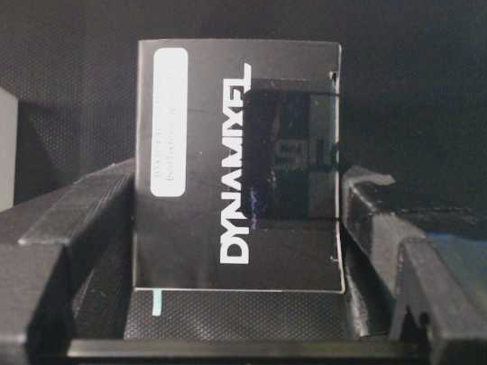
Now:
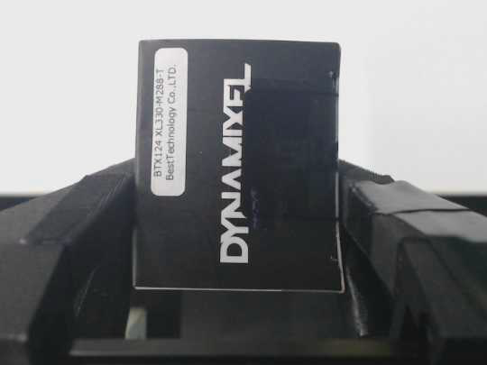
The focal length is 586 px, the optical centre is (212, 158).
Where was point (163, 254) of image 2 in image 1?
moved
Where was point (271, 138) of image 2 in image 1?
moved
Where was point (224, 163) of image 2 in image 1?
moved
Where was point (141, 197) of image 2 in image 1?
moved
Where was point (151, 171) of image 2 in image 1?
moved
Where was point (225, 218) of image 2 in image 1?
moved
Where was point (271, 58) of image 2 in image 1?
moved
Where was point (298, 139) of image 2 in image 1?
moved
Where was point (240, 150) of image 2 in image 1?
moved
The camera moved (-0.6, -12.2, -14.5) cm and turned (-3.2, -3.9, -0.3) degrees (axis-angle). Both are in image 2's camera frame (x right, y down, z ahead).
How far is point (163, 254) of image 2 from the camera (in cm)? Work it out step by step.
In image 1: it moved, so can't triangulate
Depth by eye ≈ 13.4 cm
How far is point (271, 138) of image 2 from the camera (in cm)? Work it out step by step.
In image 1: it moved, so can't triangulate
Depth by eye ≈ 13.4 cm
